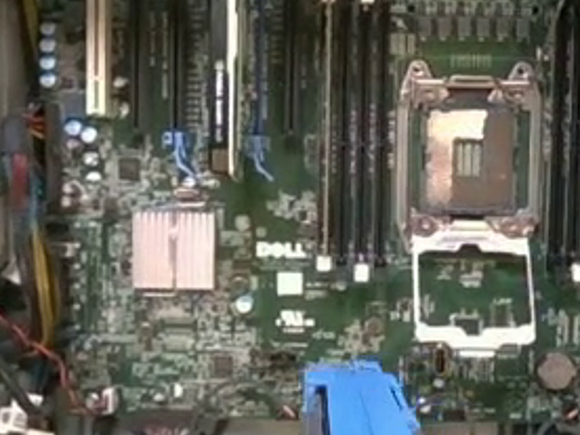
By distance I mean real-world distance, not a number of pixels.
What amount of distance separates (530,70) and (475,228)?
8.9cm

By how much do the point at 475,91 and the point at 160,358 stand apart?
22.4 cm

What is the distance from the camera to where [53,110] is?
1.485 feet

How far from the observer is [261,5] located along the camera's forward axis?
45.4 cm

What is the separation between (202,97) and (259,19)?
0.051 metres

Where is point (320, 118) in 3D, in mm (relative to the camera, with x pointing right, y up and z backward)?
(17, 52, -454)

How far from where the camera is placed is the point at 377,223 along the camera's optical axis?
17.79 inches

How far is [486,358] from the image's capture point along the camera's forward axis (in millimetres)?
454

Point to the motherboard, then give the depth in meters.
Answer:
(341, 162), 0.452 meters

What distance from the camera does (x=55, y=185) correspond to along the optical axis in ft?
1.484

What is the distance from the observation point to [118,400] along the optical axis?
0.455 metres

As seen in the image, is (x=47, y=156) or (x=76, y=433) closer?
(x=47, y=156)

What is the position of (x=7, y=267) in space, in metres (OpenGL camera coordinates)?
(-0.151, -0.027, -0.445)

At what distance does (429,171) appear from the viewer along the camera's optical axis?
45.3cm

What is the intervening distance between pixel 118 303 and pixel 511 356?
0.219 metres

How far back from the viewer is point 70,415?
1.524 ft
